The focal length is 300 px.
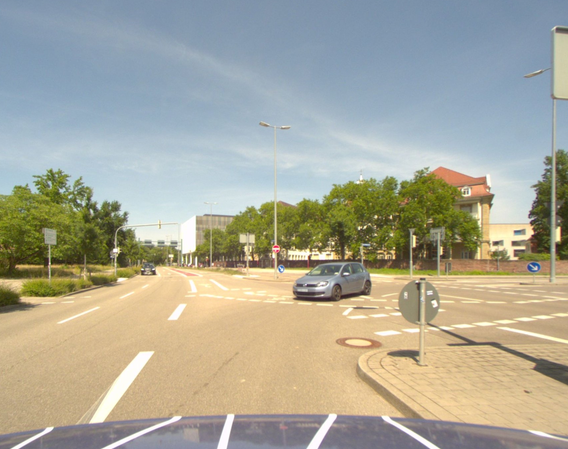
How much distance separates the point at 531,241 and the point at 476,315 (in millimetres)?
99253

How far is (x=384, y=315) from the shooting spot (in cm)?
953

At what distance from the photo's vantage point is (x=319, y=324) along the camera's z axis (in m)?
7.97

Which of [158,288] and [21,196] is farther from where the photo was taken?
[21,196]

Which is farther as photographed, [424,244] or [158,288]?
[424,244]

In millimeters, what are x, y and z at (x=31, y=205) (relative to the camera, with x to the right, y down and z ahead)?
(-21474, -1799, 22804)

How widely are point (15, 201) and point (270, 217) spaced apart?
60822mm

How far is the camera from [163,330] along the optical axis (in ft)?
22.8

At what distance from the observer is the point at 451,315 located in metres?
9.62

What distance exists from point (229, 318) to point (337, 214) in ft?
140

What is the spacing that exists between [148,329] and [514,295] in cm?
1503

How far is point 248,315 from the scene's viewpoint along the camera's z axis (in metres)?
9.01

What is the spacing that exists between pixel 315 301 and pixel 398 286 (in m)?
8.13

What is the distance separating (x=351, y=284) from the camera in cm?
1254

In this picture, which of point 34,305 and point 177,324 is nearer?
point 177,324

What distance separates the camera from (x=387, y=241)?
6013cm

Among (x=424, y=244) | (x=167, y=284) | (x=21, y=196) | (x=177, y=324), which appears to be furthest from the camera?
(x=424, y=244)

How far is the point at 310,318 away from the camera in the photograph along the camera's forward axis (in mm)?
8713

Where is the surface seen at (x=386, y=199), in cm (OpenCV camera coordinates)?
(1882, -426, 6314)

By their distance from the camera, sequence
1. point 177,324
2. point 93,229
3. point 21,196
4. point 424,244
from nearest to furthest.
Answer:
point 177,324 < point 93,229 < point 21,196 < point 424,244

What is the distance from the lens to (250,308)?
408 inches

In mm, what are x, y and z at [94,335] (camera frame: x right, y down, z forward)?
(-4537, 2614, 6289)

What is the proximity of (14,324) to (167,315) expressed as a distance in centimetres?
436
